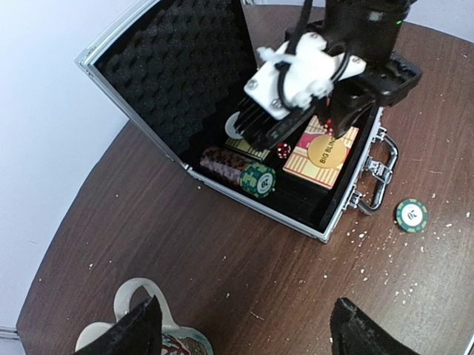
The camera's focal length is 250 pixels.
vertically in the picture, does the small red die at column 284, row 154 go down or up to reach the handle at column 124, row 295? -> down
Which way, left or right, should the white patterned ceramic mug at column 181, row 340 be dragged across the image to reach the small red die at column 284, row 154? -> right
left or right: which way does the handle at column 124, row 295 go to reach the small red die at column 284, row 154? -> right
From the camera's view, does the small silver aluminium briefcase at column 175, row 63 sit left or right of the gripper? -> left
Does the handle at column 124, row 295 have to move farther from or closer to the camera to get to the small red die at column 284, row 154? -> farther
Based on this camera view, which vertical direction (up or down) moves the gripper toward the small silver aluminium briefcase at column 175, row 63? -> up
